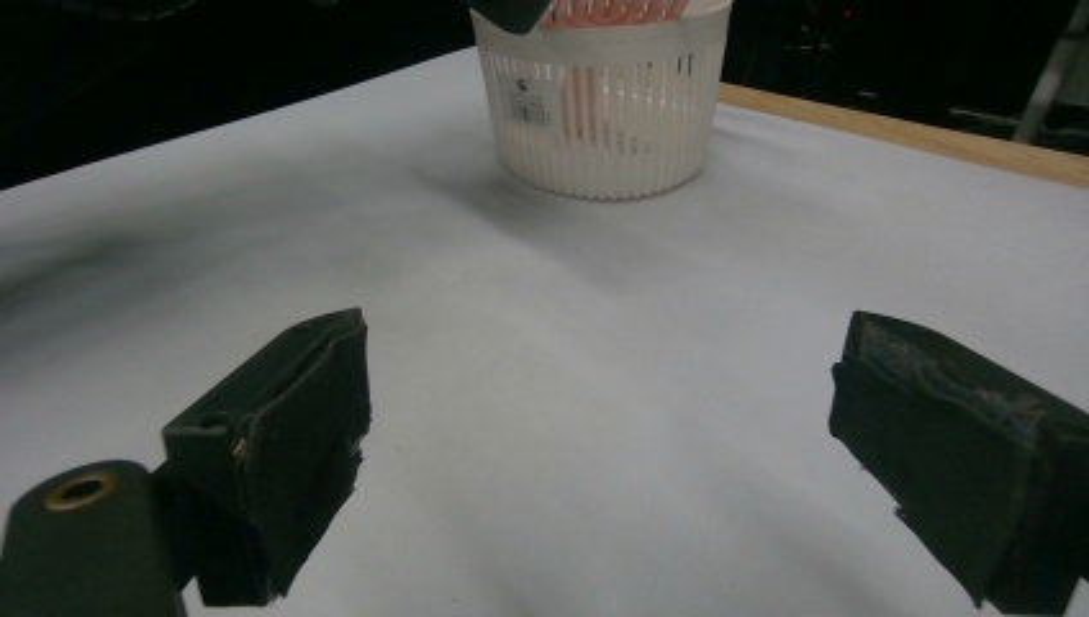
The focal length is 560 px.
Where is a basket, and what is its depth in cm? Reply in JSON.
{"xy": [604, 109], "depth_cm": 30.6}
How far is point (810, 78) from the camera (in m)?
1.720
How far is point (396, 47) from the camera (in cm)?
67.9
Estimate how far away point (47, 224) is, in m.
0.387
